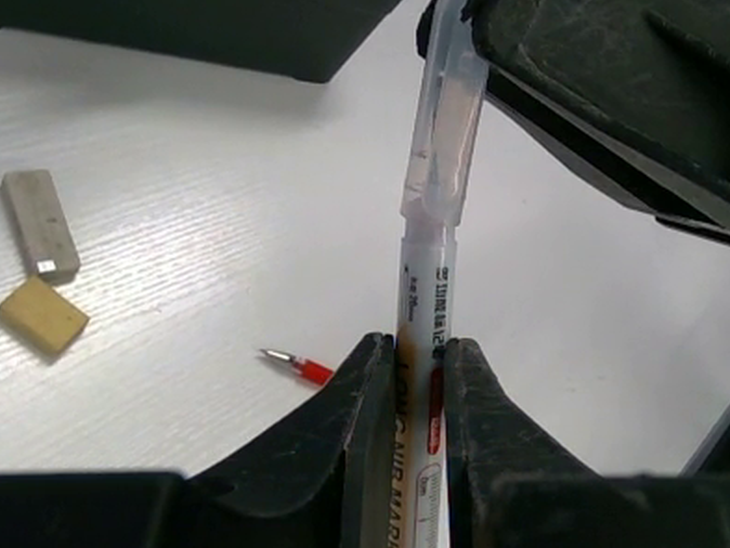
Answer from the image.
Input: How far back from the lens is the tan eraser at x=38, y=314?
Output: Close to 32.5 centimeters.
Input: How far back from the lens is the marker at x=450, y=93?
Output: Close to 12.7 centimeters.
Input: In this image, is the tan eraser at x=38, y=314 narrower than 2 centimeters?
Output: no
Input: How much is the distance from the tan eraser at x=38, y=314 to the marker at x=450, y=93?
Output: roughly 27.6 centimeters
